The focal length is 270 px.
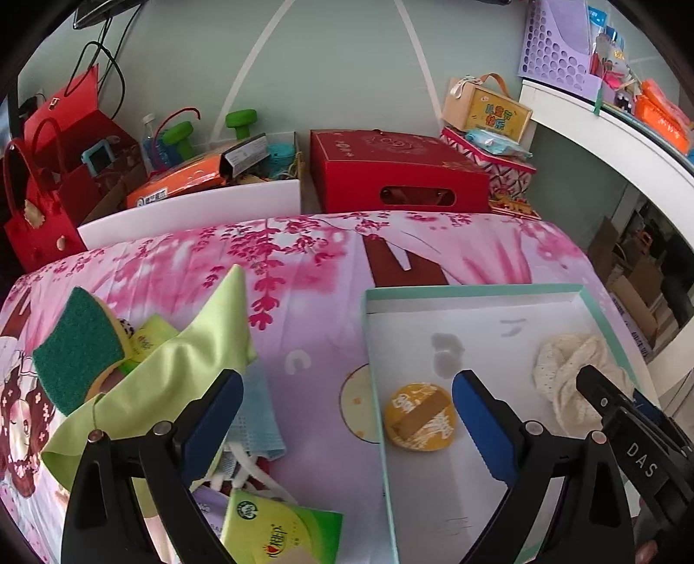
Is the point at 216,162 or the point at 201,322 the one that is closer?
the point at 201,322

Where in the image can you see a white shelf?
(607, 126)

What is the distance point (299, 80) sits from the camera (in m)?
0.447

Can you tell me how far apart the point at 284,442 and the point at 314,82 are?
66.2 centimetres

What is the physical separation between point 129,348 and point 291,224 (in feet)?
0.787

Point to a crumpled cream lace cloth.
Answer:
[573, 373]

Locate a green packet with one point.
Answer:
(282, 534)

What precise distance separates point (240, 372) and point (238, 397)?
21 millimetres

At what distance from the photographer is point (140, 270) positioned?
0.256m

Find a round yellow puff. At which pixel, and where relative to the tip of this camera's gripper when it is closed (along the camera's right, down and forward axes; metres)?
(420, 417), offset (0.049, 0.043, 0.029)

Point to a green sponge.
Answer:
(76, 347)

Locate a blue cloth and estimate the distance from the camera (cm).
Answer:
(260,417), 14.2 cm

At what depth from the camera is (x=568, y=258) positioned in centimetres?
32.8

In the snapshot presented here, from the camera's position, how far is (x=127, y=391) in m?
0.100

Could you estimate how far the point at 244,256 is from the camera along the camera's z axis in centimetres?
28.1

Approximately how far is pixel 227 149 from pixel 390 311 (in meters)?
0.325

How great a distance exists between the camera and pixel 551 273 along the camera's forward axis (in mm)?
296

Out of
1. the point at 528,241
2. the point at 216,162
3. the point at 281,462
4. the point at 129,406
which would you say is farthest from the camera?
the point at 528,241

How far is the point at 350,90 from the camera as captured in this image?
48.6 centimetres

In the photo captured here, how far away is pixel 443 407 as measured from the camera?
0.540 ft

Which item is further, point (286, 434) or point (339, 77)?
point (339, 77)

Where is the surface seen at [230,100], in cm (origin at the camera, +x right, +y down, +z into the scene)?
(-26.5, -45.5, 44.4)

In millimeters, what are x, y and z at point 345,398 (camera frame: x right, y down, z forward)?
(0, 73, 188)
